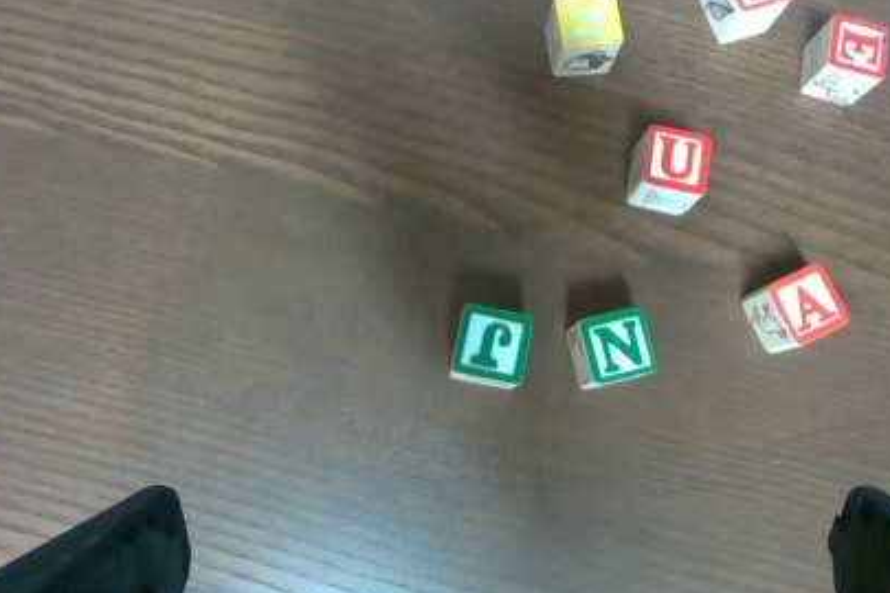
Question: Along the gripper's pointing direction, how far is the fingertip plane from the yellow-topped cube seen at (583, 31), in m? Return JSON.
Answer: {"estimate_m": 0.293}

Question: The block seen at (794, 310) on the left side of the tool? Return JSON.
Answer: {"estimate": false}

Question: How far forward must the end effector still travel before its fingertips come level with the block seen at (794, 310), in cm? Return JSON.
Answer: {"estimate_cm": 21.1}

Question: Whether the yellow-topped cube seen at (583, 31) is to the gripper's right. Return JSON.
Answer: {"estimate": true}

